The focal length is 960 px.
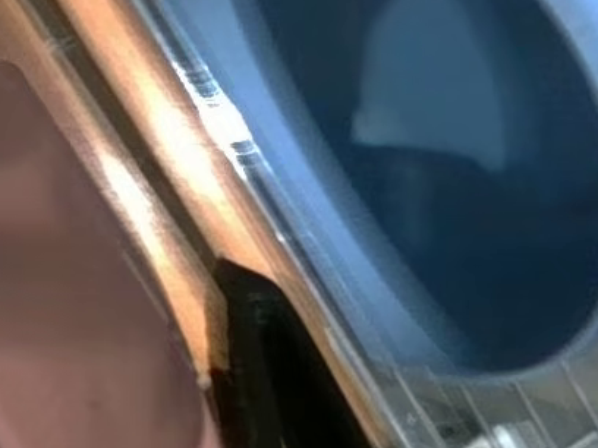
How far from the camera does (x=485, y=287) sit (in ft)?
0.700

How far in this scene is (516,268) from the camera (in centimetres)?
21.0

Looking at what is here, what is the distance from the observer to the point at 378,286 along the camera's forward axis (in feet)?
0.738

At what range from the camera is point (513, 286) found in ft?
0.683

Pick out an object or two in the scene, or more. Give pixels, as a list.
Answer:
- pale blue-grey bowl (452, 104)
- slotted wooden board (85, 104)
